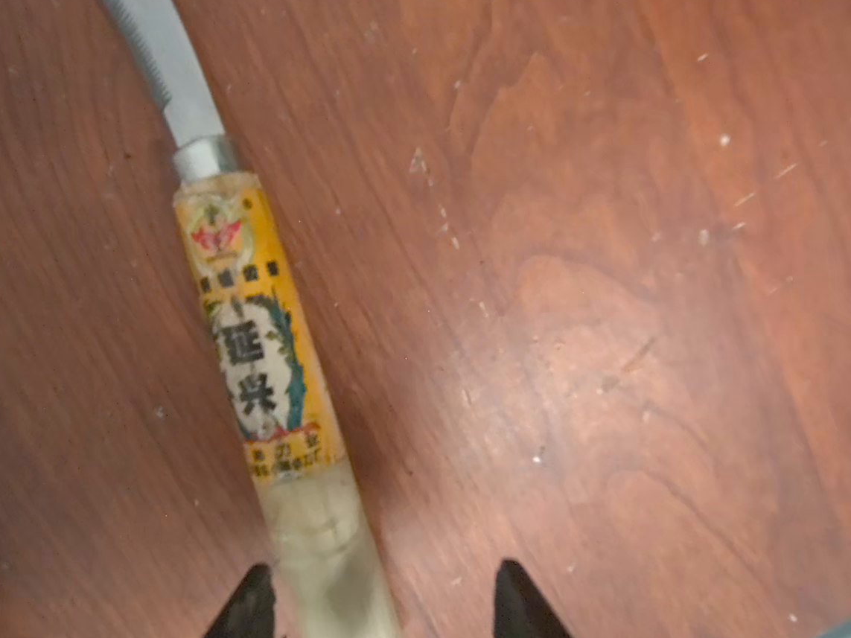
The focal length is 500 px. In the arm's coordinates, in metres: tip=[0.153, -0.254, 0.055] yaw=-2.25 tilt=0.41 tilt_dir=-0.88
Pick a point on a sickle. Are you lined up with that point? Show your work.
Sickle: at (260, 338)
Spot straight below the gripper: (375, 481)
Offset right in the image ≈ -0.027 m
Offset up in the image ≈ 0.041 m
Image right, in the arm's axes = (cos(yaw), sin(yaw)) = (cos(-2.25), sin(-2.25)) = (-0.628, -0.778)
Image up, in the arm's axes = (-sin(yaw), cos(yaw)) = (0.778, -0.628)
Move = offset right · image right + offset up · image up = -0.027 · (-0.628, -0.778) + 0.041 · (0.778, -0.628) = (0.049, -0.005) m
Goal = tip + move = (0.153, -0.254) + (0.049, -0.005) = (0.202, -0.259) m
Length of the move = √(0.049² + (-0.005)²) = 0.049 m
Lined up (within 0.02 m)? 0.049 ≥ 0.02, so no
